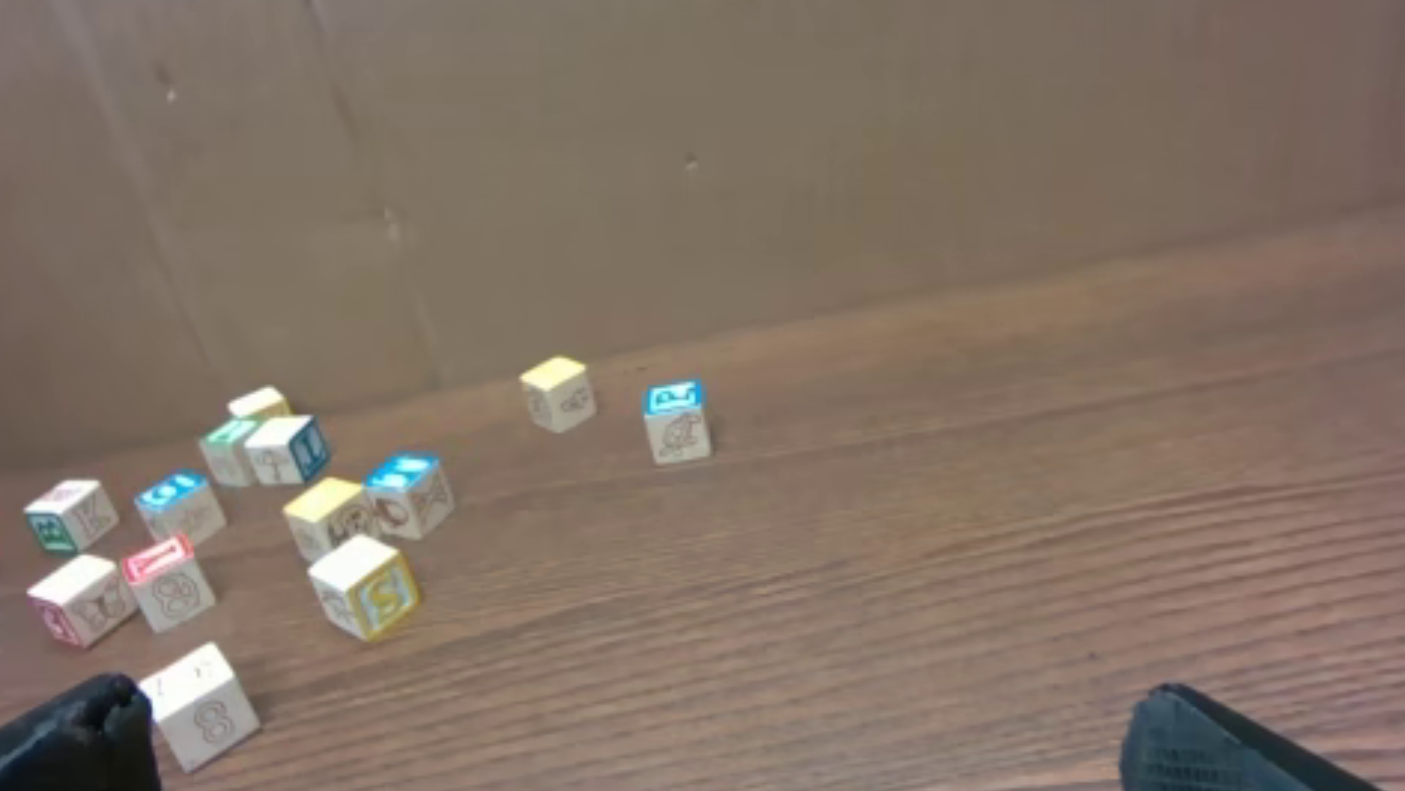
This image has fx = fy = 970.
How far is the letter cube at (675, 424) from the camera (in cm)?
49.8
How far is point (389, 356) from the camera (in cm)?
64.1
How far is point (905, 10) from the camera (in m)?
0.54
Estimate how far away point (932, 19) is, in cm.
54.4
